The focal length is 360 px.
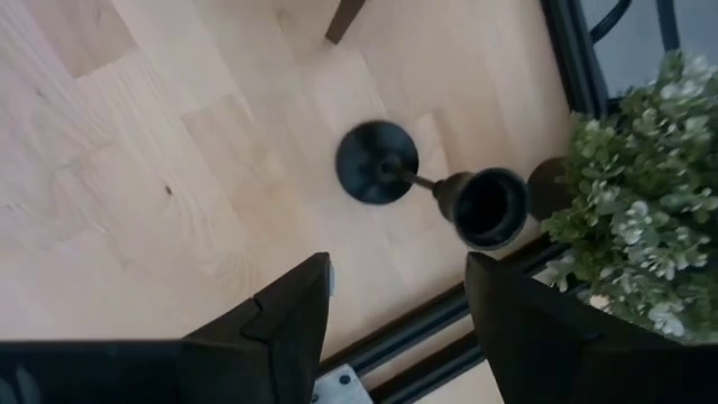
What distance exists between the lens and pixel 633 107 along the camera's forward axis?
0.20 metres

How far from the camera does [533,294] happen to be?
2.99 inches

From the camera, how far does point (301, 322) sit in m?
0.07

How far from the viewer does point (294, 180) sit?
0.29 m

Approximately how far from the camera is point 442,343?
13.32 inches

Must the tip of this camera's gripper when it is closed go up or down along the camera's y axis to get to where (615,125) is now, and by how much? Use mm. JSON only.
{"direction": "up", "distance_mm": 63}

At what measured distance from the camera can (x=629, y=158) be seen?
0.19 meters

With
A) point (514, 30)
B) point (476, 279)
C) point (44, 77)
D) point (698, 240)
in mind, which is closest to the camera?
point (476, 279)

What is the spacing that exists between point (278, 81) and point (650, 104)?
0.760ft

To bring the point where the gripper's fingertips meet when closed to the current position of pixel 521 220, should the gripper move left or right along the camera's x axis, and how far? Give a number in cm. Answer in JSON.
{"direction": "right", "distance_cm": 5.3}

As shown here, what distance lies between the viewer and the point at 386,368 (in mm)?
330

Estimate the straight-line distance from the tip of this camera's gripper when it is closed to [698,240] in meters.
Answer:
0.15

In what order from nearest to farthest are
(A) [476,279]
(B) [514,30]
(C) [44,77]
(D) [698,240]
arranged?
(A) [476,279] → (D) [698,240] → (C) [44,77] → (B) [514,30]

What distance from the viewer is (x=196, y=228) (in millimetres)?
277

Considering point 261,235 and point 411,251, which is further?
point 411,251

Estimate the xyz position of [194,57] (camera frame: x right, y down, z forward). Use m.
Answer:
(-0.117, -0.104, 0.254)

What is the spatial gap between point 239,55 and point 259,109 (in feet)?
0.13

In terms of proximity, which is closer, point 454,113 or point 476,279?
point 476,279

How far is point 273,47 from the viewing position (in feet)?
0.87

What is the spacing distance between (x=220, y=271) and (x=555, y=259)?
29.3 centimetres

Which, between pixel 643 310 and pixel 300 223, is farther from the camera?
pixel 300 223

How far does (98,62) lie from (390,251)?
0.26 m

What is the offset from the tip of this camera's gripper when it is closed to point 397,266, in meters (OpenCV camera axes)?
(0.022, 0.036, 0.212)

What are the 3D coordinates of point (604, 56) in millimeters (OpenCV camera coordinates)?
(207, -126, 306)

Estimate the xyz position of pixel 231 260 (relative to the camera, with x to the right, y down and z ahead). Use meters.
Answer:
(-0.102, 0.045, 0.288)

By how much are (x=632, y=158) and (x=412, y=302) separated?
20.6 cm

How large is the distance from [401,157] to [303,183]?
8.2 centimetres
